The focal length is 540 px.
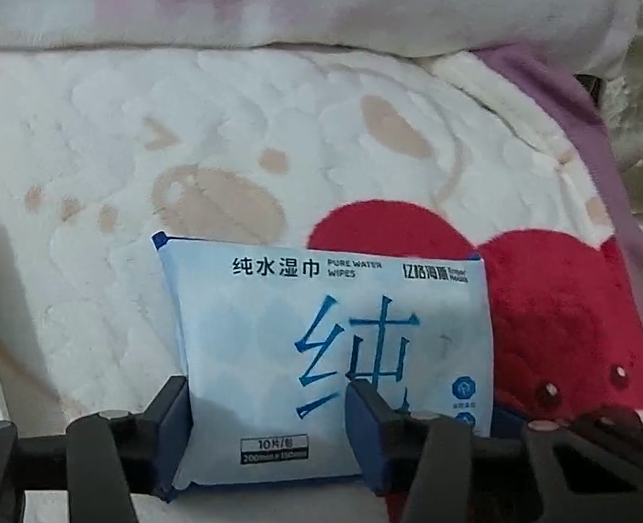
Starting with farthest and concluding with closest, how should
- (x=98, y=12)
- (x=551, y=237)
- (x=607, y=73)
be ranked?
(x=607, y=73) > (x=551, y=237) > (x=98, y=12)

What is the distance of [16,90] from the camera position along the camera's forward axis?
183 mm

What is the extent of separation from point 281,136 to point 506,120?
137mm

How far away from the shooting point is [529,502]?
7.5 cm

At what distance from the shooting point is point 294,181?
213 mm

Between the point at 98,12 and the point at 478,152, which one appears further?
the point at 478,152

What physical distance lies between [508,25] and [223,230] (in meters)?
0.191

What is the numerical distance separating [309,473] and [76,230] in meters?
0.110

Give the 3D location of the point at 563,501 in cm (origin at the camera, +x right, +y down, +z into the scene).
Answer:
(3.5, 3.4, 6.7)

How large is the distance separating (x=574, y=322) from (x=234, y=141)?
16.9 cm

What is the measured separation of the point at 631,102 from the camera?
573 millimetres

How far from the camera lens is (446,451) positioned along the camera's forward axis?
0.293 ft

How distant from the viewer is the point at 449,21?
25.3 centimetres

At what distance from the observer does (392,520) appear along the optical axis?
16.5 cm

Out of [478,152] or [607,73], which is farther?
[607,73]

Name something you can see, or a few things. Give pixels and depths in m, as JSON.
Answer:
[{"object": "fleece blanket", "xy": [129, 144], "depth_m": 0.193}]

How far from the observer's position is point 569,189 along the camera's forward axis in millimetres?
272

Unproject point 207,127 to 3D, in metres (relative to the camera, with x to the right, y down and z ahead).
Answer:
(-0.045, -0.054, 0.209)
